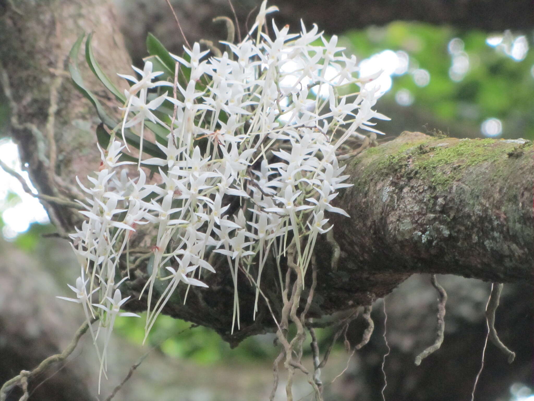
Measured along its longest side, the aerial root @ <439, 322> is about 4.8 cm.
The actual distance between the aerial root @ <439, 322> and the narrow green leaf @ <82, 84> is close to 23.7 cm.
